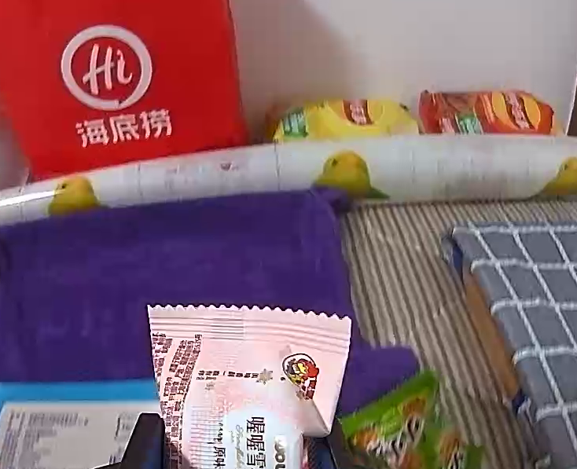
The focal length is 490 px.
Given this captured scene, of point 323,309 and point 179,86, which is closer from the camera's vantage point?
point 323,309

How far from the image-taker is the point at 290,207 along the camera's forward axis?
42.3 cm

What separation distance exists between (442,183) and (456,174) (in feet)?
0.055

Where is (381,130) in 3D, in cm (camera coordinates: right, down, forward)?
(9.9, -11.2, 50.0)

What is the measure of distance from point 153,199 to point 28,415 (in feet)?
0.777

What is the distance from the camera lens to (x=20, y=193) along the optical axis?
1.354ft

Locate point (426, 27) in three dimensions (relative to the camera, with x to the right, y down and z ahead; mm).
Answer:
(166, -248, 524)

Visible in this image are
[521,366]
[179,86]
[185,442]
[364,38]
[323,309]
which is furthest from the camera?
[364,38]

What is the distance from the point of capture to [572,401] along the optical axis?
250mm

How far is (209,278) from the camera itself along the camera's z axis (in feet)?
1.294

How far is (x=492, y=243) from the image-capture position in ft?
1.202

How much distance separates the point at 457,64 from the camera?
1.813 ft

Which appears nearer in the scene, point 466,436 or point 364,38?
point 466,436

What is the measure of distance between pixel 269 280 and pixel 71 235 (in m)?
0.194

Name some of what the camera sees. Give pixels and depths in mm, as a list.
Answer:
- blue box [56,446]: 216 mm
- pink packet [243,437]: 97 mm

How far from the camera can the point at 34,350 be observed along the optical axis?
0.338 m

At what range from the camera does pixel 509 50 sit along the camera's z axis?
543 millimetres

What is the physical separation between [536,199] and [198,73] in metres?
0.366
